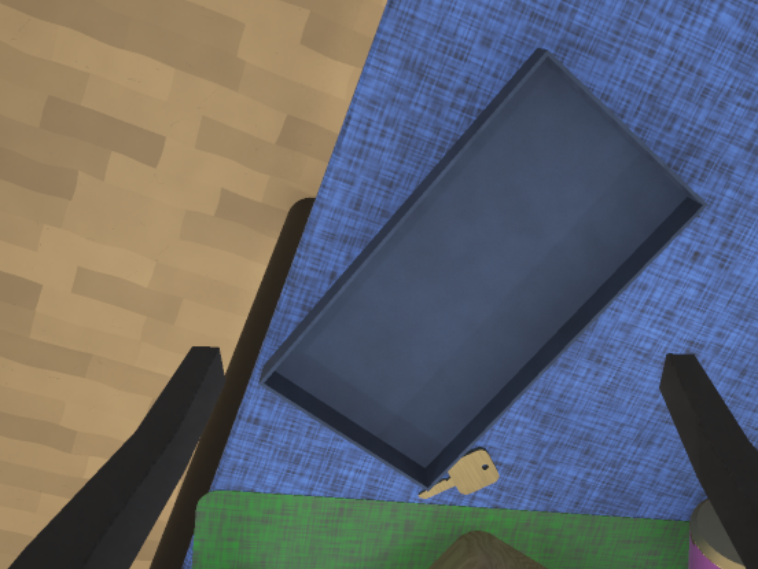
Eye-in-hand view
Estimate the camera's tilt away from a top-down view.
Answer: 23 degrees
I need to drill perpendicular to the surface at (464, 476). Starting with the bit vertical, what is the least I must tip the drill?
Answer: 0 degrees
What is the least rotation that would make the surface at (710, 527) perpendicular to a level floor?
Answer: 0 degrees
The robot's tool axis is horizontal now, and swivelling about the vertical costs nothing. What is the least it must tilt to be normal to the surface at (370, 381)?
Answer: 90 degrees
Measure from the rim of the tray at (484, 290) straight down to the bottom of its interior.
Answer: 0.6 inches
